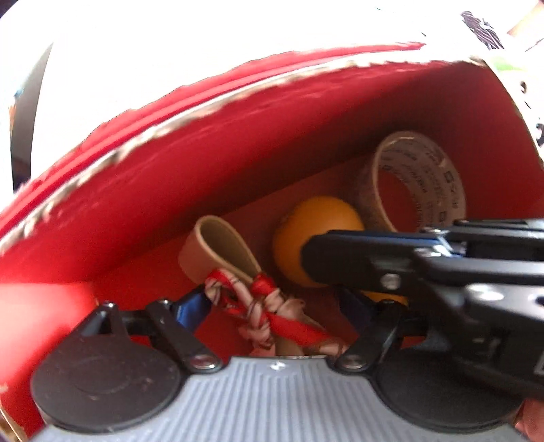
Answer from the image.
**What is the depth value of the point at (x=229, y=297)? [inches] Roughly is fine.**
approximately 5 inches

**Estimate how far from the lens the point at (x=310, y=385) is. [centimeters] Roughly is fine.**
approximately 5 centimeters

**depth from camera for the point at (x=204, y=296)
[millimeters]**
approximately 120 millimeters

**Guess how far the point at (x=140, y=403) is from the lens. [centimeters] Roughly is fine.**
approximately 4 centimeters

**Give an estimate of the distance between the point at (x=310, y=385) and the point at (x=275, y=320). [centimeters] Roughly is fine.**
approximately 6 centimeters

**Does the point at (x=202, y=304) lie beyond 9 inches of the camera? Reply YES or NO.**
NO

